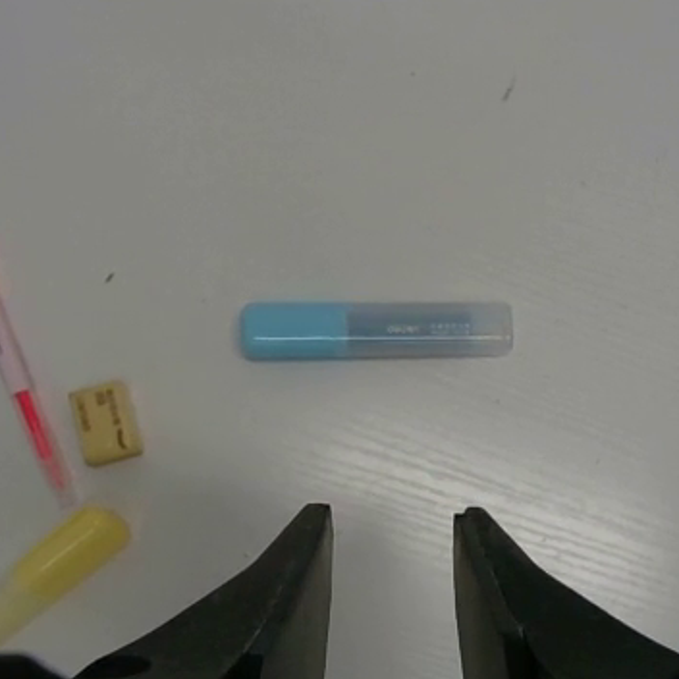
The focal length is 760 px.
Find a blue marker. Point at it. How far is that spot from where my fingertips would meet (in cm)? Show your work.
Where the fingertips would meet: at (391, 523), depth: about 14.9 cm
Blue marker: at (278, 330), depth: about 32.1 cm
Forward = object depth - fingertip depth = 32.1 - 14.9 = 17.2 cm
Right of the fingertips: about -5.1 cm
Down from the fingertips: about -5.6 cm
Straight-line distance = sqrt(forward^2 + right^2 + down^2) = sqrt(17.2^2 + (-5.1)^2 + (-5.6)^2) = 18.8 cm
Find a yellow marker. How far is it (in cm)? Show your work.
Position in the image: (93, 533)
Opposite edges: (10, 574), (40, 611)
Span in pixels = sqrt((40 - 10)^2 + (611 - 574)^2) = 48 px
Physical span: about 2.0 cm
Depth = focal length * physical span / span in pixels = 760 * 2.0 / 48 = 31.7 cm
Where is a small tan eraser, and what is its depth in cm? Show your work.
Position in the image: (107, 427)
Opposite edges: (95, 386), (115, 459)
Span in pixels = sqrt((115 - 95)^2 + (459 - 386)^2) = 76 px
Physical span: about 3.2 cm
Depth = focal length * physical span / span in pixels = 760 * 3.2 / 76 = 32.0 cm
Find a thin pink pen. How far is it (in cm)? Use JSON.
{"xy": [2, 346], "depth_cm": 32.6}
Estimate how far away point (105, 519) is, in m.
0.31
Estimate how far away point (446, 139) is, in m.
0.35
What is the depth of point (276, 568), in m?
0.11
